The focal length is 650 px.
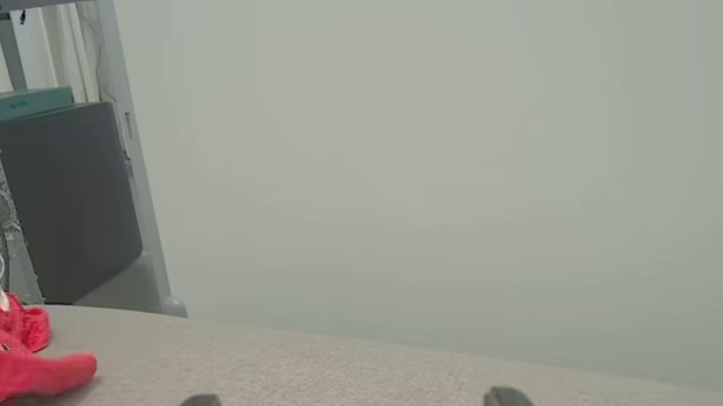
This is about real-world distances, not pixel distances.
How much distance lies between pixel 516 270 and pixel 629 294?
11.6 centimetres

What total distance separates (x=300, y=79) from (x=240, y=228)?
0.678 ft

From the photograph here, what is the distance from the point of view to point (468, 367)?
420 millimetres

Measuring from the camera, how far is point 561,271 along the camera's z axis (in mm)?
684

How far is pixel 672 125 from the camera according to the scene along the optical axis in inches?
24.25

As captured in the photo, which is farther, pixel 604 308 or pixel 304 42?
pixel 304 42

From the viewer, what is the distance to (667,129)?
61.8 cm

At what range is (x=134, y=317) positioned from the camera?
540mm

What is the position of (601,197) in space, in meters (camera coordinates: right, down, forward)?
(0.234, -0.004, 0.652)

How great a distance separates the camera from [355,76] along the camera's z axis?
2.398 ft

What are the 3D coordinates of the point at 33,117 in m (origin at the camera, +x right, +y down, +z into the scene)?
(-0.740, -0.189, 1.510)

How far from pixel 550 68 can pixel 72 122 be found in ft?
4.446

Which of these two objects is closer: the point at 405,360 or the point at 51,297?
the point at 405,360

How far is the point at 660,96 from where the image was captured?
615 millimetres

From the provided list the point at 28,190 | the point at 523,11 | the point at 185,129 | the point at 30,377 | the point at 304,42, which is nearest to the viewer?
the point at 30,377

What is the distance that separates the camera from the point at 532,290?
70.1 centimetres

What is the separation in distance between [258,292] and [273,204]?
0.127 meters

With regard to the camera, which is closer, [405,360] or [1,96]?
[405,360]

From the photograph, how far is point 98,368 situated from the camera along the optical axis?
427 millimetres

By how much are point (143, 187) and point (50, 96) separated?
0.885 meters

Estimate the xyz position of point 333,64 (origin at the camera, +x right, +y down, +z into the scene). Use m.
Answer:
(-0.031, -0.142, 0.740)

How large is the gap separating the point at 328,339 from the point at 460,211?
29.0cm

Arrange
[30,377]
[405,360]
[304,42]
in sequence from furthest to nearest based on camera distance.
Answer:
[304,42]
[405,360]
[30,377]
